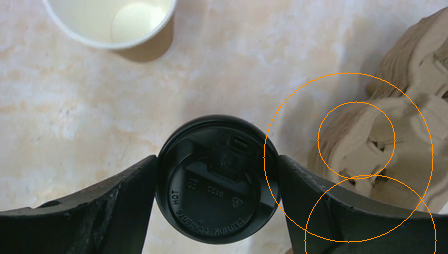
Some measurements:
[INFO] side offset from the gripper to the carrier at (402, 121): 158 mm right
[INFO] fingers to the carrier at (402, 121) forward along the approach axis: 49 mm
